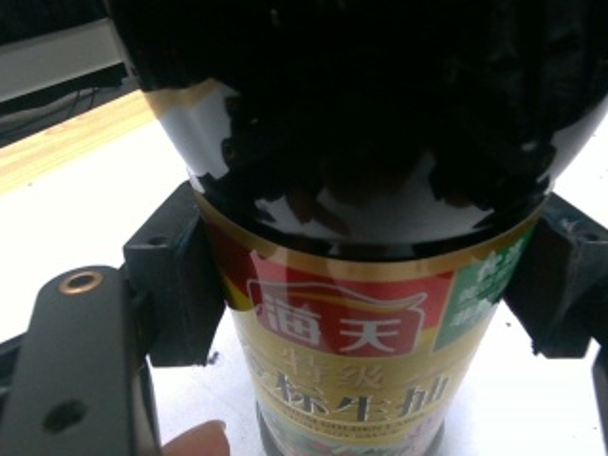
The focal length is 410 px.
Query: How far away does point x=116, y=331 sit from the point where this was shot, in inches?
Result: Around 2.6 inches.
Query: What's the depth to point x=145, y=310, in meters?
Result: Around 0.080 meters.
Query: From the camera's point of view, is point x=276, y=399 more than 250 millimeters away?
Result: No.
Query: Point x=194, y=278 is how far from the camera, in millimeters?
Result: Around 85 millimeters.
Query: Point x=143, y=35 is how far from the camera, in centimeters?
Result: Around 5.2 centimeters.
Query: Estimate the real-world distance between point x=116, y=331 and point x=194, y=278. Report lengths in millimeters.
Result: Around 22 millimeters.
